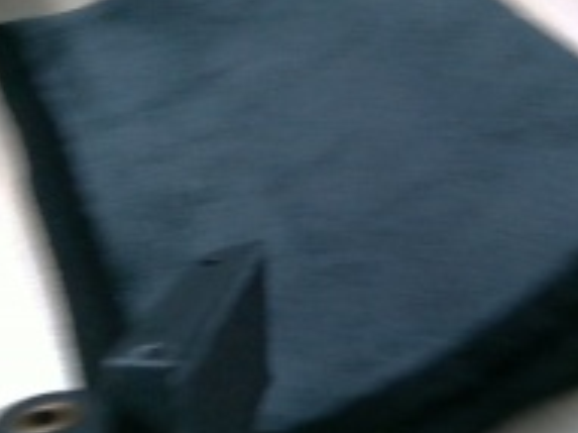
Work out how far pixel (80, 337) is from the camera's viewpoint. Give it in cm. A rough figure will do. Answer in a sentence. The distance between the lens and pixel (80, 337) is 17 centimeters.
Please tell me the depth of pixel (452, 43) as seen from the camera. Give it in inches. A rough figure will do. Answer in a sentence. In camera coordinates, pixel (452, 43) has a depth of 7 inches.
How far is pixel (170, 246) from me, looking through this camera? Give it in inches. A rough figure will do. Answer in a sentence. Seen from the camera, pixel (170, 246) lies at a depth of 7 inches.
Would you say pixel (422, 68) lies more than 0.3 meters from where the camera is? No.
